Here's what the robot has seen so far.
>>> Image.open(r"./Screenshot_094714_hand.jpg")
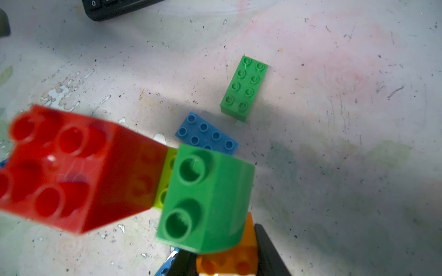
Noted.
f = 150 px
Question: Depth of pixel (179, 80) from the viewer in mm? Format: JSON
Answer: {"result_mm": 204}

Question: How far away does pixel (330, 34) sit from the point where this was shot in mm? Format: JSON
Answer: {"result_mm": 206}

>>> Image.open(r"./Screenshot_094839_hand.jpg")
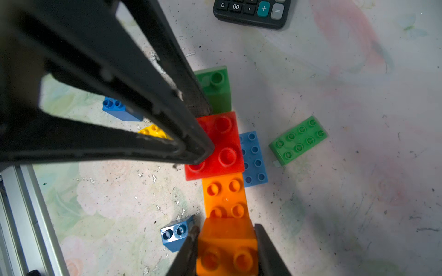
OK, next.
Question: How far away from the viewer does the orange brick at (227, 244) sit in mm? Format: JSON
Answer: {"result_mm": 76}

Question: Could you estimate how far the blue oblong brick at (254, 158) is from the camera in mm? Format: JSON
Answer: {"result_mm": 200}

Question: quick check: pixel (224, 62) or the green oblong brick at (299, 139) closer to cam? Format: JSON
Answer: {"result": "green oblong brick at (299, 139)"}

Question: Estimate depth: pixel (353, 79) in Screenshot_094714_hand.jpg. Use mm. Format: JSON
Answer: {"result_mm": 193}

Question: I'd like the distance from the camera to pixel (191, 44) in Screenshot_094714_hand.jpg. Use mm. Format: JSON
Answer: {"result_mm": 214}

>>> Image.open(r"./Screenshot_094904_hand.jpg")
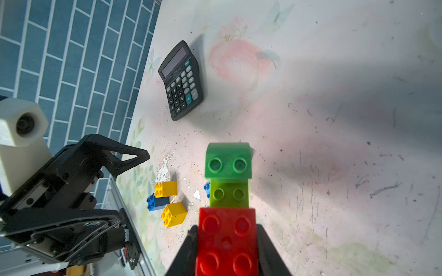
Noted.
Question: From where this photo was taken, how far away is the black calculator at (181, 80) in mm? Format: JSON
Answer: {"result_mm": 390}

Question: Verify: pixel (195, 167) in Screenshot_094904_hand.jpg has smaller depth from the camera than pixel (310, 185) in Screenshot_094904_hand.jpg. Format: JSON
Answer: {"result": false}

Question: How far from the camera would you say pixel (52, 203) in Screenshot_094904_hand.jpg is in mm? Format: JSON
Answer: {"result_mm": 157}

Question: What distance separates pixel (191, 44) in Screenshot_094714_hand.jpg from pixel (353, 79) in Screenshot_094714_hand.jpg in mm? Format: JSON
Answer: {"result_mm": 213}

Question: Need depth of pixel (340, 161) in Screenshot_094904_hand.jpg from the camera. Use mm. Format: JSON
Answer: {"result_mm": 187}

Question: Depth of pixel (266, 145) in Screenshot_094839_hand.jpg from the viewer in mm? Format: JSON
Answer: {"result_mm": 222}

